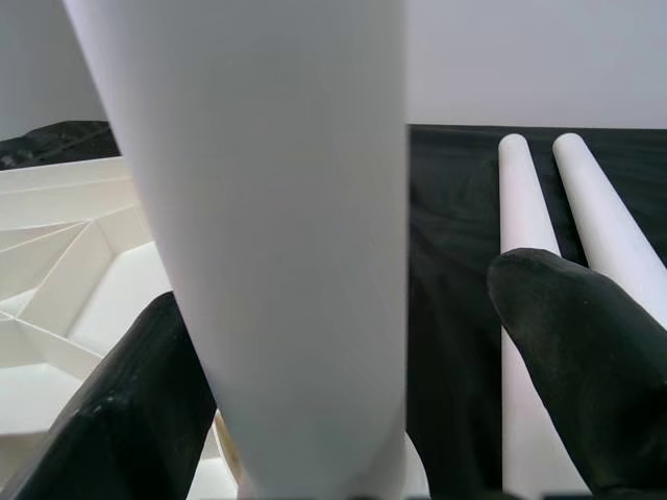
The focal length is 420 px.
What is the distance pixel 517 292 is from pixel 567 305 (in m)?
0.017

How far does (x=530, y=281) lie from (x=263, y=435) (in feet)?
0.193

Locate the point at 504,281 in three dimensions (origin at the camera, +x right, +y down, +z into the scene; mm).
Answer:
(39, 9, 96)

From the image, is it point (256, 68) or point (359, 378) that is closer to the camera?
point (256, 68)

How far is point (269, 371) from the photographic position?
0.061 metres

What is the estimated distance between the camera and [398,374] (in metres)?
0.074

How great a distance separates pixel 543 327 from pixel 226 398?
58 mm

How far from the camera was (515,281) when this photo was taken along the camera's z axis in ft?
0.299

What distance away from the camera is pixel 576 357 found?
0.227 ft

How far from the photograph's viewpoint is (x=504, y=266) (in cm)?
9.8

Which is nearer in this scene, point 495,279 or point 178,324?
point 178,324

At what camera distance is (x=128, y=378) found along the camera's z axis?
0.200 ft

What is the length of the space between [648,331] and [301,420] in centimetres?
5.3

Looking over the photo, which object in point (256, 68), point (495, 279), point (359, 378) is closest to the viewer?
point (256, 68)

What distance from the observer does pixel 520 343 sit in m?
0.087

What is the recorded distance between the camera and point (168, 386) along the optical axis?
0.213 ft

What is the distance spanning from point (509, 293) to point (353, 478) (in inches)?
1.99

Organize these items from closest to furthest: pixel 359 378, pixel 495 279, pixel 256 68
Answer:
pixel 256 68, pixel 359 378, pixel 495 279

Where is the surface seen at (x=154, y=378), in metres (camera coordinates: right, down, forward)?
(-0.027, 0.020, 0.063)

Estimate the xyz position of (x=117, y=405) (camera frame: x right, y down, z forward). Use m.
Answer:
(-0.030, 0.022, 0.058)

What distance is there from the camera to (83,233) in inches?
11.92

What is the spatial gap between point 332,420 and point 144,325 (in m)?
0.036

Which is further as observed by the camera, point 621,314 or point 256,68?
point 621,314
